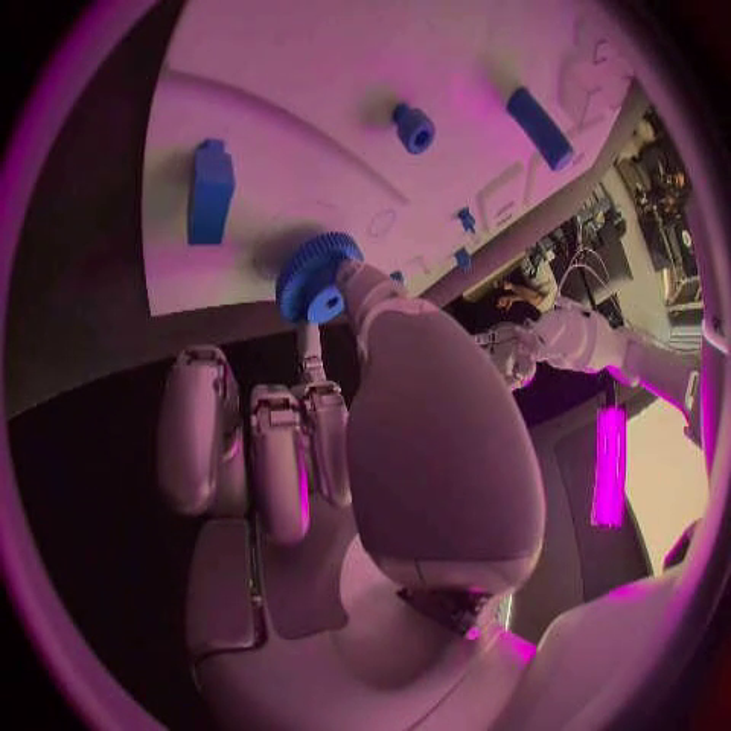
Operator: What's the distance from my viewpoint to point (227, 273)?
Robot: 10.2 cm
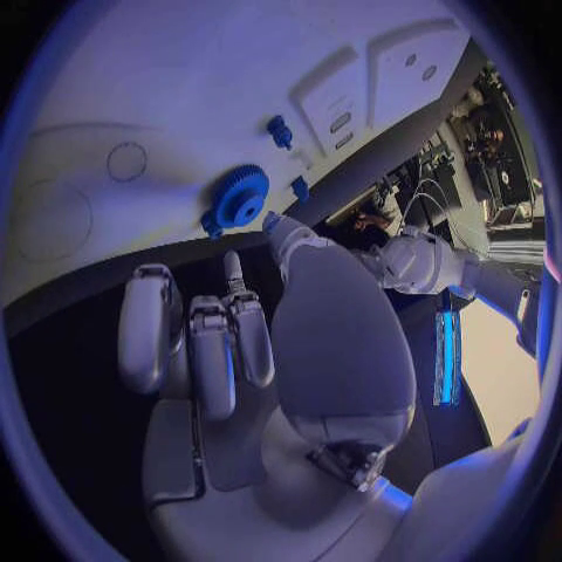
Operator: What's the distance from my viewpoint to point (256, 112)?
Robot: 8.1 cm
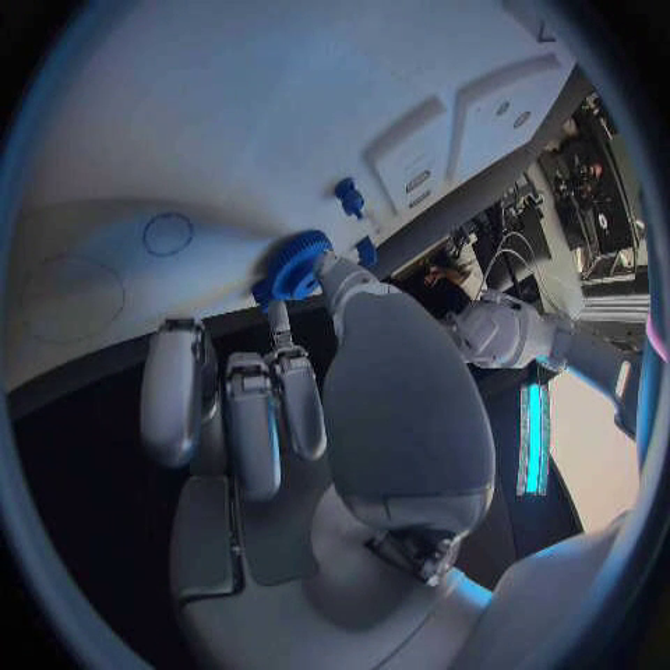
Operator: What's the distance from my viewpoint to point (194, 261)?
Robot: 8.7 cm
